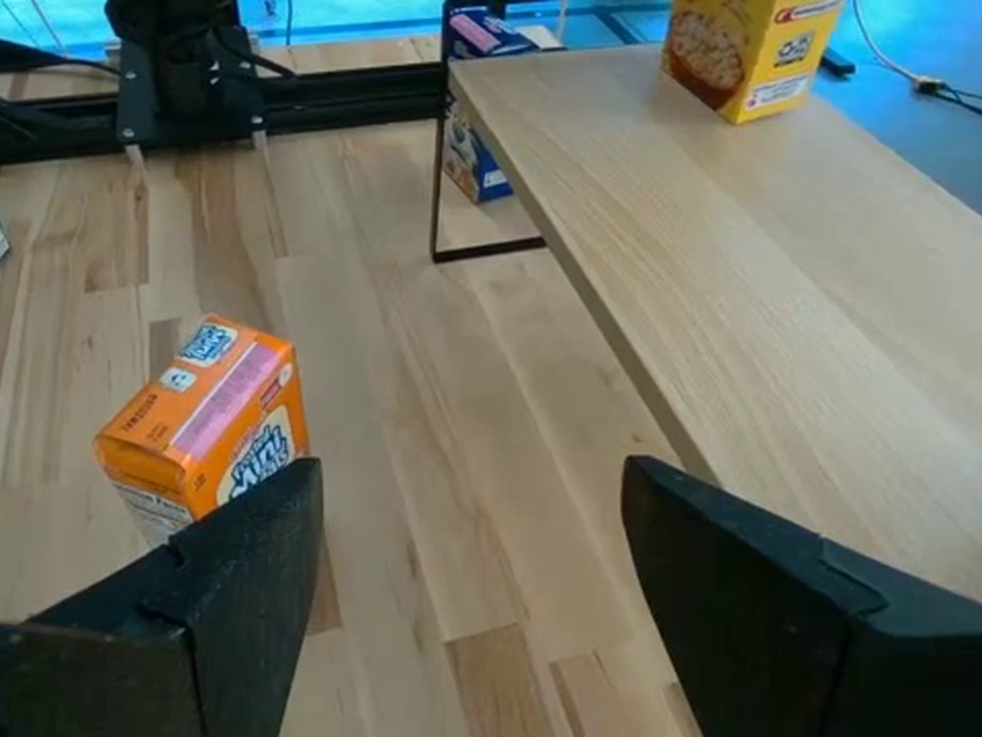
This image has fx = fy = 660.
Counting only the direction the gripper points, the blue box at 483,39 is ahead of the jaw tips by 42 centimetres.
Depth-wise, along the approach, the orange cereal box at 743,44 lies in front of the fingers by 27 centimetres.
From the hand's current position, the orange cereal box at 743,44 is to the right.
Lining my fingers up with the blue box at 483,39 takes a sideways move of 4 centimetres right.
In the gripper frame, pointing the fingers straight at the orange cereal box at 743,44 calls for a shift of 15 centimetres right and 9 centimetres up.
